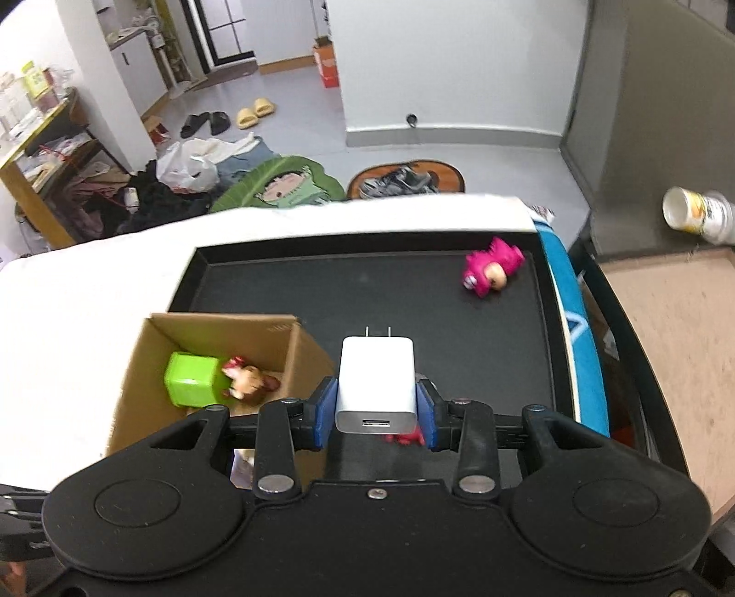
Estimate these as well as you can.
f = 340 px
[request] What's the grasp width for the white charger located at (375,383)? Answer in a sentence.
[reply] The width across the white charger located at (375,383) works out to 1.2 in.
[request] What is the distance between the camera and the white charger located at (375,383)? Answer in a sentence.
[reply] Seen from the camera, the white charger located at (375,383) lies at a depth of 5.2 in.
[request] Please tell me the depth of the cardboard box located at (138,368) as seen from the camera. Answer in a sentence.
[reply] The cardboard box located at (138,368) has a depth from the camera of 9.6 in.
[request] need distance the white charger located at (375,383) to the cardboard box located at (138,368)
Answer in a sentence.
[reply] As the crow flies, the white charger located at (375,383) to the cardboard box located at (138,368) is 9.5 in.
